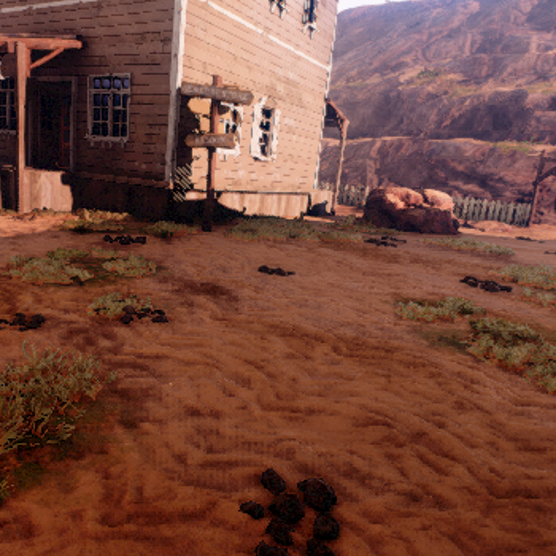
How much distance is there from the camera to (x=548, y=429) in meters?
3.62

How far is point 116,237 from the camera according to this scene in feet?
29.9

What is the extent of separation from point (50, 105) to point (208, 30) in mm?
8293

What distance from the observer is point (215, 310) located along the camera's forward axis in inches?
219

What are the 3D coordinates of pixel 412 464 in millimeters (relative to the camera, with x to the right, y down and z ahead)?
(740, 1052, 2896)

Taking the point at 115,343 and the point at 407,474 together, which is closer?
the point at 407,474

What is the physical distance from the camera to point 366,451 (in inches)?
118

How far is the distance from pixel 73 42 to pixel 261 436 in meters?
11.9

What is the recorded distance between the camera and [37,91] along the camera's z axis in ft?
42.9

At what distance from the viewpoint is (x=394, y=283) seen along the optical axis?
831cm

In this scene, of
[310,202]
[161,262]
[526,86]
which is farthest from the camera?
[526,86]

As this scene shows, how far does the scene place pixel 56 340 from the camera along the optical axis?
161 inches

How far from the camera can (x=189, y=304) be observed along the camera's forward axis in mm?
5773

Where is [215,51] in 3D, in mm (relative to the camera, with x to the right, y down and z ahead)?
(-1526, -5314, 12029)

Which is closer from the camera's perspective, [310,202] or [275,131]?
[275,131]

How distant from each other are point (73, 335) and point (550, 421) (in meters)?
3.76

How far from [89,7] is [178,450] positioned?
12.4 meters

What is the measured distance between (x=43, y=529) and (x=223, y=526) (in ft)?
2.49

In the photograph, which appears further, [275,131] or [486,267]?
[275,131]

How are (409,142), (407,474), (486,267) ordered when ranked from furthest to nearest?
(409,142) → (486,267) → (407,474)

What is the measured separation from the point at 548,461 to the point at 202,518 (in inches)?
87.0

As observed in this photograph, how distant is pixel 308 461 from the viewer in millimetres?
2810

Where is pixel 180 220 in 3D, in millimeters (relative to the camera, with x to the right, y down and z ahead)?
(-2404, -1381, 12177)
